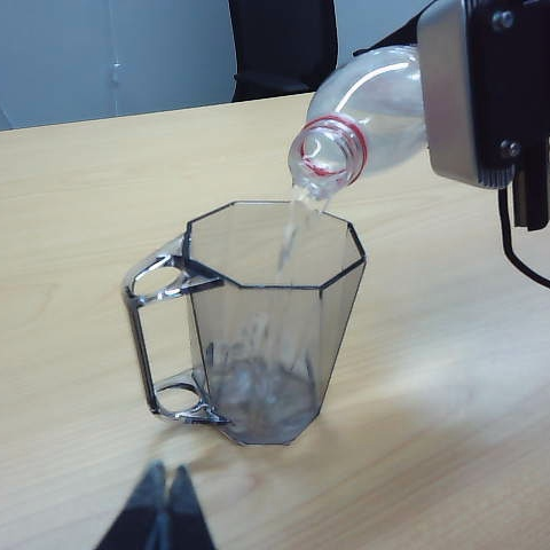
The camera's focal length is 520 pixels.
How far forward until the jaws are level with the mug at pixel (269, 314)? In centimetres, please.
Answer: Approximately 11 centimetres.
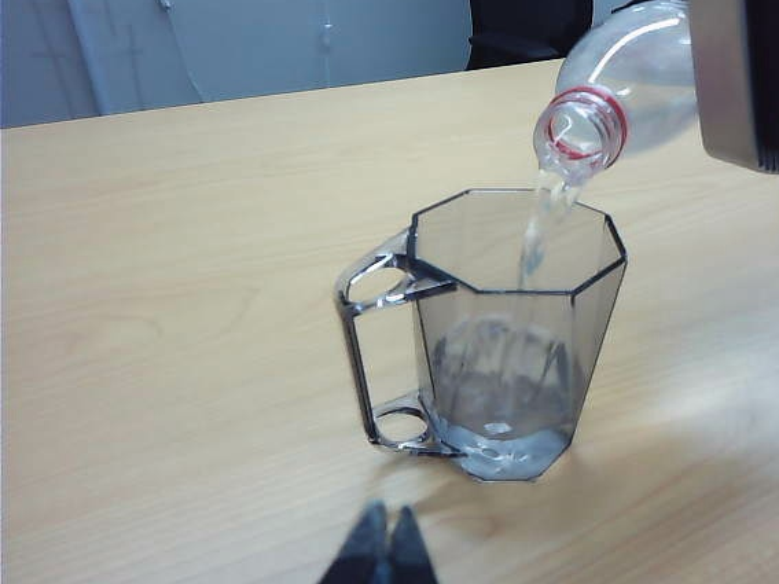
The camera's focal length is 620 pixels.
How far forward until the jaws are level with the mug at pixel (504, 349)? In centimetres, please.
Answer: Approximately 11 centimetres.
